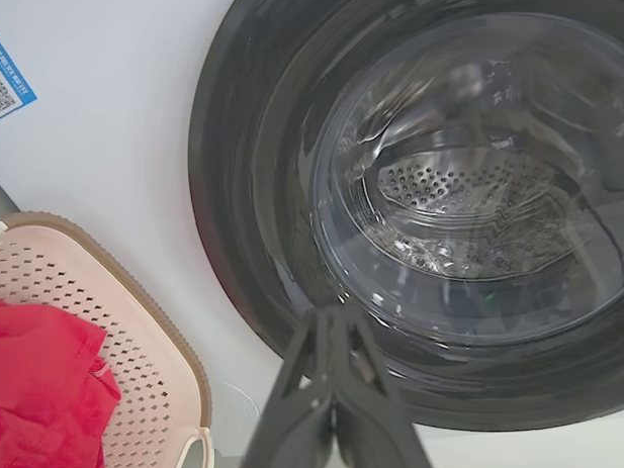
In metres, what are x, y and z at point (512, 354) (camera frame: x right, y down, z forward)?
(0.211, 0.127, 0.504)

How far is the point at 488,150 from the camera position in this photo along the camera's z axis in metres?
0.462

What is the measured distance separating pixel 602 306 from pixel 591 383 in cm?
8.3

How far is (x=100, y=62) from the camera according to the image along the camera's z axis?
0.474 metres

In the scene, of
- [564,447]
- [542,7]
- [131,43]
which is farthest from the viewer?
[564,447]

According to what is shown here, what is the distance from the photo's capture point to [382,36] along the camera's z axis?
40.9 centimetres

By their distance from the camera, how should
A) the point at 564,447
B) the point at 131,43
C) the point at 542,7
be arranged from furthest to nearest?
the point at 564,447 → the point at 131,43 → the point at 542,7

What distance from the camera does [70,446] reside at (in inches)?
19.22

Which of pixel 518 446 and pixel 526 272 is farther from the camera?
pixel 518 446

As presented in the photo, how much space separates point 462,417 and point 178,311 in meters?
0.354

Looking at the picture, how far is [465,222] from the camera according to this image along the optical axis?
0.502m

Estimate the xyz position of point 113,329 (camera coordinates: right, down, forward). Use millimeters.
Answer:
(-217, 105, 552)

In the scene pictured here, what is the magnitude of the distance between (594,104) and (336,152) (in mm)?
221

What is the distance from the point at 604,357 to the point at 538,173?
19.3 centimetres

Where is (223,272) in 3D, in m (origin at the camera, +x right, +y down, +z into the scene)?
(-0.088, 0.039, 0.503)

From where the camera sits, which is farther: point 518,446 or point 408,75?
point 518,446

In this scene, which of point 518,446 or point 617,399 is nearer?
point 617,399

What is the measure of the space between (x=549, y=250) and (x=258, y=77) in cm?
32.0

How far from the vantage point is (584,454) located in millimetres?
1496

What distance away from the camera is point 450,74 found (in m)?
0.431

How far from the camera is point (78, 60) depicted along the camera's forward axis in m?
0.478

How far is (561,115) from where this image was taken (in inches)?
16.61

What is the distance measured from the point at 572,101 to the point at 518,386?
0.285 meters
